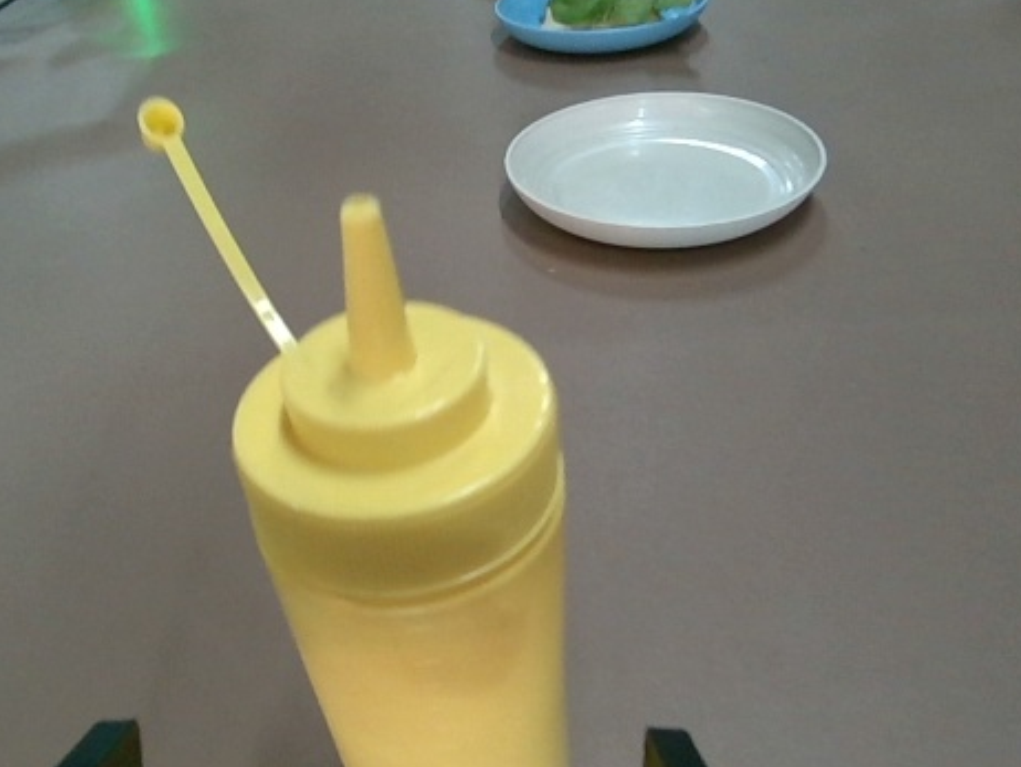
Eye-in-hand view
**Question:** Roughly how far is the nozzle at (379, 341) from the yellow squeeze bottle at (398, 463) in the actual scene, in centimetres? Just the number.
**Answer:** 2.1

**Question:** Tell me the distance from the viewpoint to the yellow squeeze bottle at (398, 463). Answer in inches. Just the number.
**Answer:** 5.5

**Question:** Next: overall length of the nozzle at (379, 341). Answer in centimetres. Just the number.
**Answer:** 3.0

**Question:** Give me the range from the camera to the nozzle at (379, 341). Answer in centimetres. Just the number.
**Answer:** 14.4

